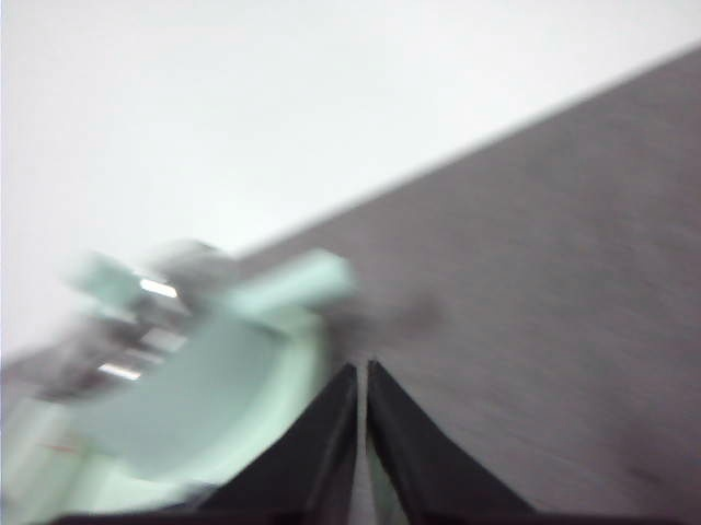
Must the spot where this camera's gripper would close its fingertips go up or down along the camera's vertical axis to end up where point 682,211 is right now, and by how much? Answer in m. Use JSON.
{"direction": "up", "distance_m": 0.070}

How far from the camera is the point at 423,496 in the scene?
2.72 inches

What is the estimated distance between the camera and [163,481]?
13.34 inches

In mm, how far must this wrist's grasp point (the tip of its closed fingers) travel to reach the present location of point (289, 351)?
281

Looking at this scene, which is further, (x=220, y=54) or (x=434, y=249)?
(x=220, y=54)

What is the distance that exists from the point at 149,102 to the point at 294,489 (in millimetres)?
732

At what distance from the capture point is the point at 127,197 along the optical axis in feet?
2.52

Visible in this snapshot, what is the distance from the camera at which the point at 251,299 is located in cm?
35.6

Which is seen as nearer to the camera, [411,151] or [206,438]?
[206,438]

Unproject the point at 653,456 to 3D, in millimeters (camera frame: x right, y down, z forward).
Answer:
(154, 103, 260)

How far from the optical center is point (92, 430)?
0.33m

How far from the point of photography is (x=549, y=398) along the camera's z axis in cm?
31.8

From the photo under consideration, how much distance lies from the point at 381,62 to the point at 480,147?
0.18m

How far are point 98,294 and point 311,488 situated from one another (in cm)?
32.7

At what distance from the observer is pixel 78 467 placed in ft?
1.24

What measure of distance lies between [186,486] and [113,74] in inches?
22.72

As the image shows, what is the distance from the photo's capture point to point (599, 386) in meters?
0.31

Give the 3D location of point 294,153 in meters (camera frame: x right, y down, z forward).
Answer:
(-0.096, -0.158, 0.728)

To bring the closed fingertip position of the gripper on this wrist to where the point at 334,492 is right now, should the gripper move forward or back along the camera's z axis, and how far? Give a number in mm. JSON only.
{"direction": "back", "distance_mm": 37}

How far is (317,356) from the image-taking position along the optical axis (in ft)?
1.33

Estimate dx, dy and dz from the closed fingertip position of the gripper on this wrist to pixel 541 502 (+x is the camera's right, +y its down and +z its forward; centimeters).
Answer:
(9.7, 10.1, 14.4)

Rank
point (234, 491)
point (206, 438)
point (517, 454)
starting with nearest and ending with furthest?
point (234, 491), point (517, 454), point (206, 438)

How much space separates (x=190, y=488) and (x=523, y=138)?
580mm

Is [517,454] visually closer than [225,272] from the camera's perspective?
Yes

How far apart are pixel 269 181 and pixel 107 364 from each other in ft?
1.44

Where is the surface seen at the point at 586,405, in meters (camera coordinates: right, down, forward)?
(0.138, 0.088, 0.302)

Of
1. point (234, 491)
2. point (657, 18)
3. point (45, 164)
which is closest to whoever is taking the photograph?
point (234, 491)
